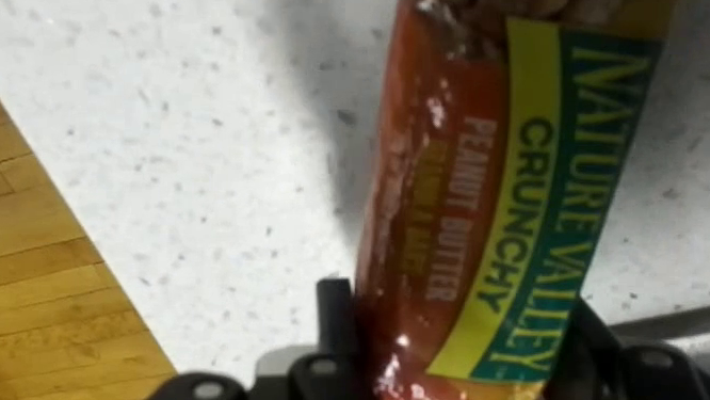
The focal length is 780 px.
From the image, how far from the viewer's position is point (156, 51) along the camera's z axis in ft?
0.531

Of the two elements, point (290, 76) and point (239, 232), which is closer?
point (290, 76)

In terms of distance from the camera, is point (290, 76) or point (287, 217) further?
point (287, 217)

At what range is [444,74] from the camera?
0.389 ft

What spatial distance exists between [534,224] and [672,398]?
33 mm

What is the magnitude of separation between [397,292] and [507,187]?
0.027 meters

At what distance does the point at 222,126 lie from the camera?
17.2cm

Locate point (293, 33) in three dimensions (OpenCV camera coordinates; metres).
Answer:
(-0.013, -0.033, 0.158)

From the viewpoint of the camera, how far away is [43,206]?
1.311 m

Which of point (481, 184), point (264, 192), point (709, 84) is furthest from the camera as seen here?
point (264, 192)

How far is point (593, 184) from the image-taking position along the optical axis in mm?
126

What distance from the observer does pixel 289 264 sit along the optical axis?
0.193 meters

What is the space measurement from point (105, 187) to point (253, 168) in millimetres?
37

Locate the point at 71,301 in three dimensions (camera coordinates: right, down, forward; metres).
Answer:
(-0.540, 0.193, 1.443)

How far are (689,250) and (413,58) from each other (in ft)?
0.318

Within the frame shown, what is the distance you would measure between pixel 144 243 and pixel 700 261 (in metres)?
0.132

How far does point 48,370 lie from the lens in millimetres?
1565

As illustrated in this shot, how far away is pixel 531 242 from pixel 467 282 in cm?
1.2

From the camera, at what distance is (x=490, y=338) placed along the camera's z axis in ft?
0.450

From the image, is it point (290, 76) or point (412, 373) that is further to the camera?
point (290, 76)

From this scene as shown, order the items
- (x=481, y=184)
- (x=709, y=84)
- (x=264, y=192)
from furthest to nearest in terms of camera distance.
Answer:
(x=264, y=192), (x=709, y=84), (x=481, y=184)

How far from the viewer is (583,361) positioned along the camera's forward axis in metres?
0.139

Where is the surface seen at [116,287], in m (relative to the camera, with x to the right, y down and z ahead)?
(-0.443, 0.163, 1.414)
